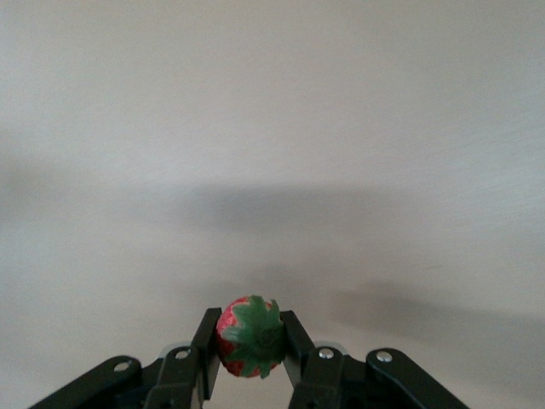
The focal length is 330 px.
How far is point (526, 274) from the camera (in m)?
0.184
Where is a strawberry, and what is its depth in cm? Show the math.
Pixel: (249, 335)
Edges: (251, 296), (251, 377)
Apparent size = 377 − 296 = 81 px
Real size ≈ 3.2 cm
Depth = focal length × real size / apparent size = 330 × 3.2 / 81 = 13.0 cm
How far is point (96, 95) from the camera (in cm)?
29.1
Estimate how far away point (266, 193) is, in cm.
23.7
